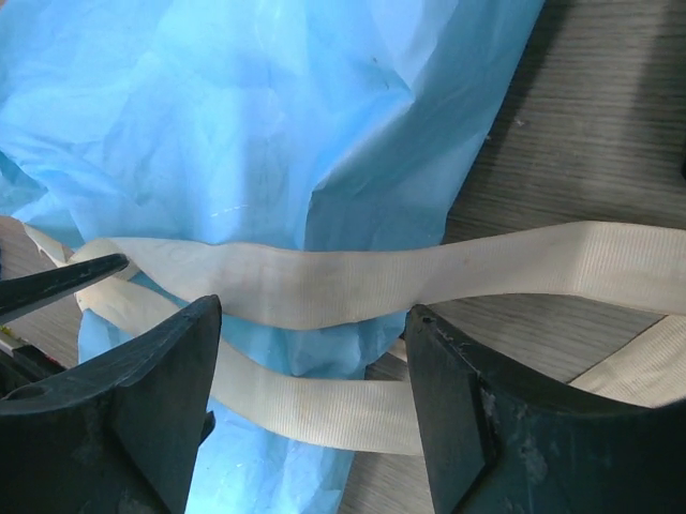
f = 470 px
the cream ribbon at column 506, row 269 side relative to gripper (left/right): right
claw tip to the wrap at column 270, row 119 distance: 6 cm
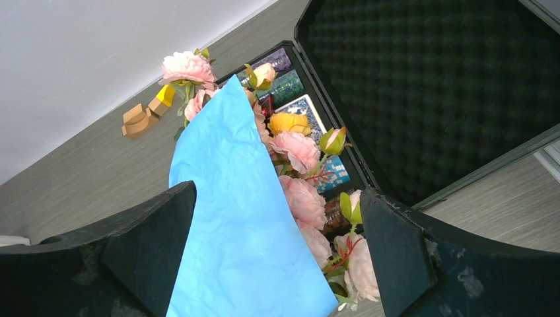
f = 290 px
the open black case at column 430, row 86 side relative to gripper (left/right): right
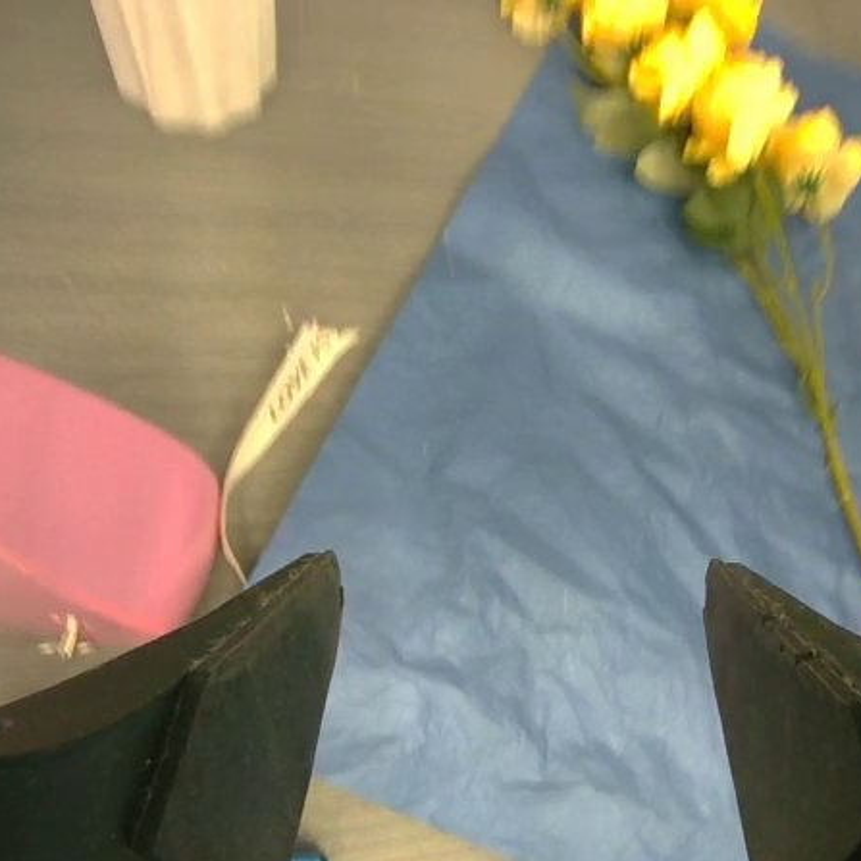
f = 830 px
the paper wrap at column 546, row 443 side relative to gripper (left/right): right
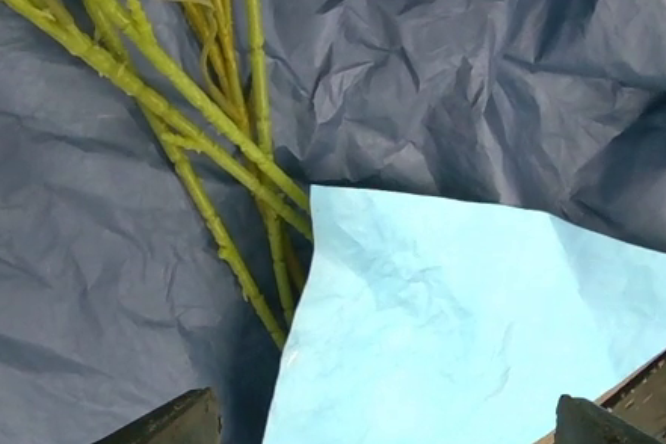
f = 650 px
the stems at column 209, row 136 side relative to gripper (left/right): left
